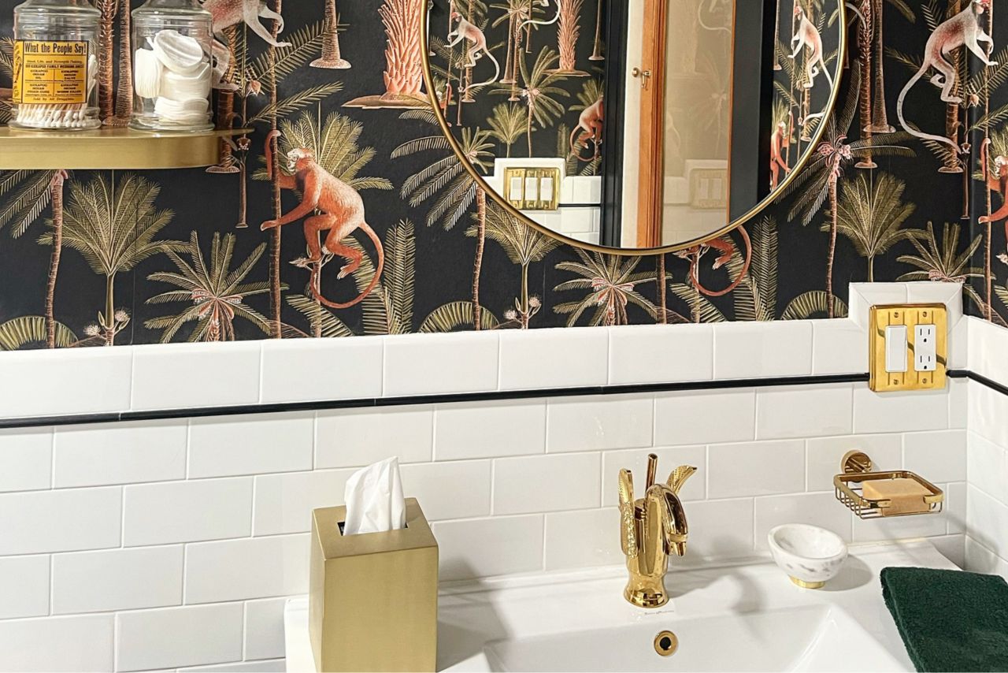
[request] Find out if the white tissue near x=375, y=499 is farther than 69 cm from the camera
Answer in JSON.
[reply] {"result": true}
[request] The gold faucet near x=651, y=532 and the small marble bowl near x=806, y=553: distance? Report lengths in centimeters. Answer in JSON.
[reply] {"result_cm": 23}
[request] is the camera less than 300 cm away from the brass outlet cover plate near x=910, y=322
Answer in JSON.
[reply] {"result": true}
[request] How far back from the lens is the gold faucet near x=651, y=532? Report lengths in centimeters. Answer in JSON.
[reply] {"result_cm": 180}
